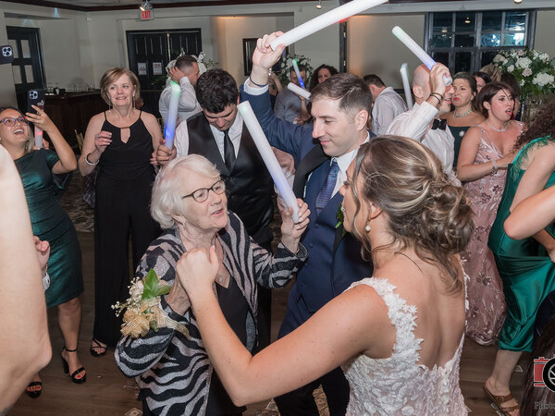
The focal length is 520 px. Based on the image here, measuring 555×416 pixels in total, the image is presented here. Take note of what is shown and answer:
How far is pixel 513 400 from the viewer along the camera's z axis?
2.73 metres

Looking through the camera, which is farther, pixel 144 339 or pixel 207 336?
pixel 144 339

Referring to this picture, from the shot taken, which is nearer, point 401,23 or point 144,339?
point 144,339

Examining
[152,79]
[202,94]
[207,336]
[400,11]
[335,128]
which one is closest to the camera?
[207,336]

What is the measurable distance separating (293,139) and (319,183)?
0.40m

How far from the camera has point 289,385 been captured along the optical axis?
3.82 ft

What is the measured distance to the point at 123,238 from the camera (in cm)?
338

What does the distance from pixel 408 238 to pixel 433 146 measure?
6.41 ft

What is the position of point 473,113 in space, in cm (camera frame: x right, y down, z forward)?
(157, -76, 413)

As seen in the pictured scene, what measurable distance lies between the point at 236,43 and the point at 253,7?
2.78m

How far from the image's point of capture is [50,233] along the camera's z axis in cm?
300

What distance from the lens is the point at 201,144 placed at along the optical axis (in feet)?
9.79

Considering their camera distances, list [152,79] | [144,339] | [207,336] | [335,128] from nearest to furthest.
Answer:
[207,336] < [144,339] < [335,128] < [152,79]

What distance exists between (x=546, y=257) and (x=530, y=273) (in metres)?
0.11

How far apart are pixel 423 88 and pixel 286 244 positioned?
1.50 m

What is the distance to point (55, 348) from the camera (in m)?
3.51

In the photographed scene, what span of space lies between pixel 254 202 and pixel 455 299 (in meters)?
1.76

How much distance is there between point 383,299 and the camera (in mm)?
1223

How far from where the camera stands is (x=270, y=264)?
6.89ft

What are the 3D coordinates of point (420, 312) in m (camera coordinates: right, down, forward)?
(0.35, 0.26, 1.27)

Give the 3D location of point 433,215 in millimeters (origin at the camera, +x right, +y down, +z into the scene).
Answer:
(408, 21, 1346)

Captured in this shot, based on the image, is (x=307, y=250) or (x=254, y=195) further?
(x=254, y=195)

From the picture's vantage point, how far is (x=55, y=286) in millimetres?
3014
